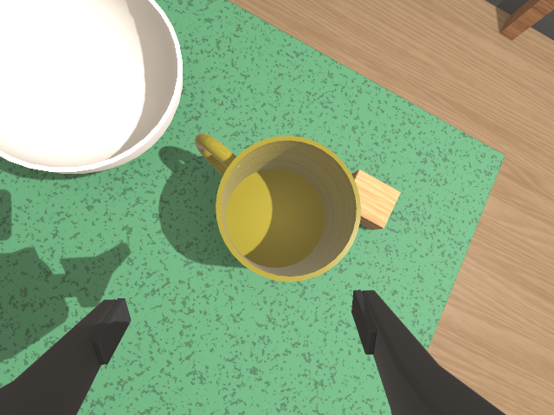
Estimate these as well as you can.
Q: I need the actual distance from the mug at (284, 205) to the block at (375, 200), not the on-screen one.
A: about 3.0 inches
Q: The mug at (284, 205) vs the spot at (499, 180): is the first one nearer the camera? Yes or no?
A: yes
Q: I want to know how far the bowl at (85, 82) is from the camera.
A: about 10.4 inches
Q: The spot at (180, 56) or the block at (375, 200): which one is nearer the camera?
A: the spot at (180, 56)
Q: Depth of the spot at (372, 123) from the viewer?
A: about 11.7 inches
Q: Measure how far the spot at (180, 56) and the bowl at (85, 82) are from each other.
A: about 4.1 inches
